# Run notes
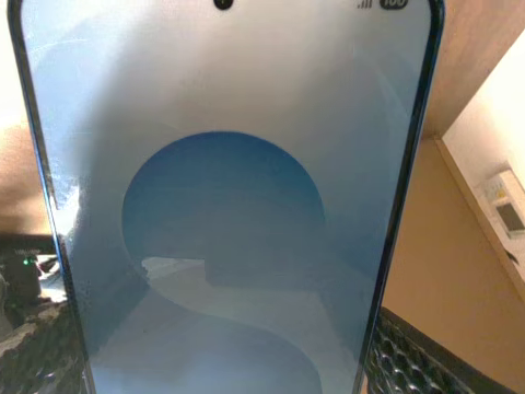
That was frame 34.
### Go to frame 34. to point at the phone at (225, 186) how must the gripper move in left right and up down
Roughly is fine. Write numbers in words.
Zero centimetres left, four centimetres up

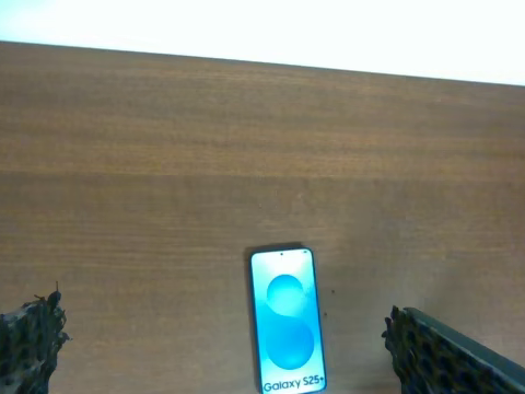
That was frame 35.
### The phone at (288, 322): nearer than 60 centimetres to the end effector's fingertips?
Yes

